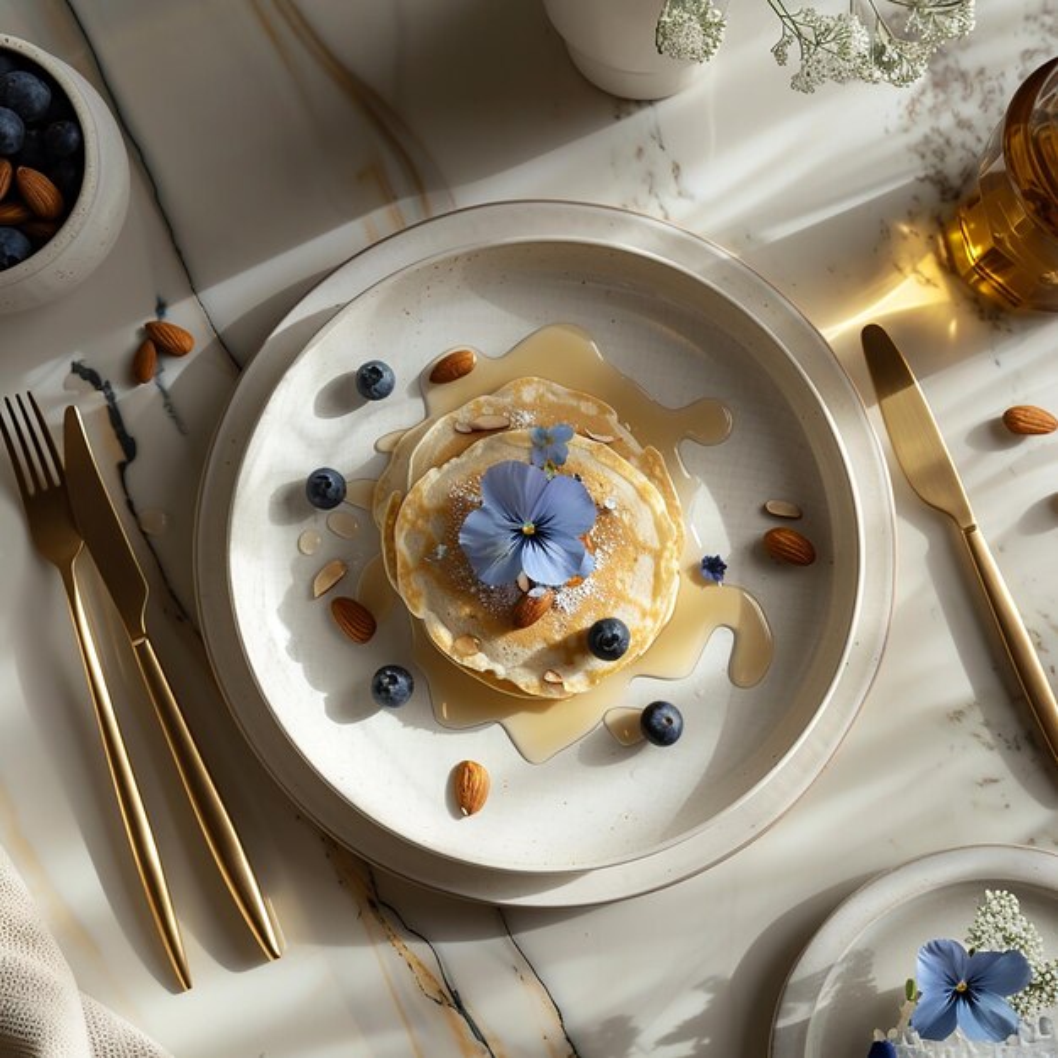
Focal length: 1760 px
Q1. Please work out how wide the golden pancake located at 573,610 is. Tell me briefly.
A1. Approximately 10.9cm.

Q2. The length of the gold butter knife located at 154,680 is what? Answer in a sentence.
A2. It measures roughly 21.9cm.

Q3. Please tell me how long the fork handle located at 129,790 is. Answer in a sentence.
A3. I'd guess 16.6cm.

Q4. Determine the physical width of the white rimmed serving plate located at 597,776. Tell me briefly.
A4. Probably around 26.3cm.

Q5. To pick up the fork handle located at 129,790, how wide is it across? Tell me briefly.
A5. Somewhere near 0.8cm.

